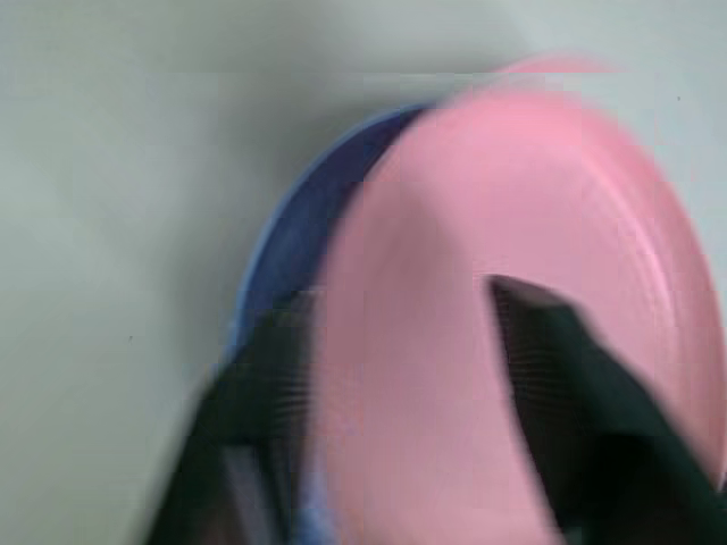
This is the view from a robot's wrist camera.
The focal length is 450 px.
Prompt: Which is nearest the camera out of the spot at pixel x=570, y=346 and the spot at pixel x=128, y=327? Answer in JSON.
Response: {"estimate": "spot at pixel x=570, y=346"}

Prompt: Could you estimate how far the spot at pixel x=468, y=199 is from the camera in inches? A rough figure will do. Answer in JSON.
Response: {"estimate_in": 6}

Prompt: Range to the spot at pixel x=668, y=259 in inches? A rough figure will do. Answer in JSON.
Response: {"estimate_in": 8}

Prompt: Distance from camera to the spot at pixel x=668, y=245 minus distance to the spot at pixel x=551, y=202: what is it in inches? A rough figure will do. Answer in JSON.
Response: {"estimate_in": 1}

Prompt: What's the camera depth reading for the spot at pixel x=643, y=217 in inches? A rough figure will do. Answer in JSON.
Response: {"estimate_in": 8}

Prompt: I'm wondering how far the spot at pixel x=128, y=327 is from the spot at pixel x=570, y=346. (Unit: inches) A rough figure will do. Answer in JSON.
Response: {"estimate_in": 4}

